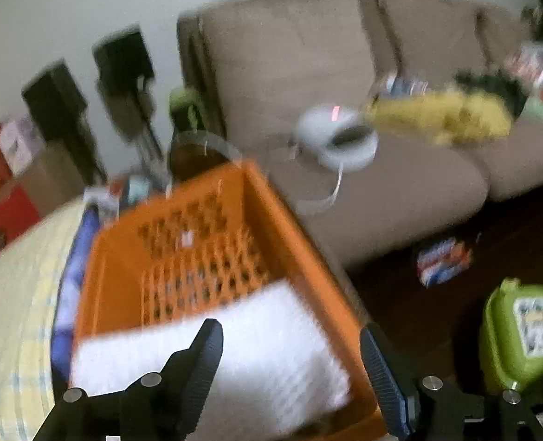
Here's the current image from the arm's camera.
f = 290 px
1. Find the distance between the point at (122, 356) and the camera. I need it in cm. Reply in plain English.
Maybe 17.6 cm.
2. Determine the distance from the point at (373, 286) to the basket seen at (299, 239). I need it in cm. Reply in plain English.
Around 65.8 cm.
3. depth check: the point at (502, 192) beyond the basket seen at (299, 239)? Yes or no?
yes
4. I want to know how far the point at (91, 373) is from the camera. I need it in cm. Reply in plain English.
Depth: 15.6 cm.
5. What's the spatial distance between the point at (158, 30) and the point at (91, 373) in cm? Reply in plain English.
roughly 115.1 cm
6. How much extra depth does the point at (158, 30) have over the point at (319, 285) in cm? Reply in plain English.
67.8 cm more distance.
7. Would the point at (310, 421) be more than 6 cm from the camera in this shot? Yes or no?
yes
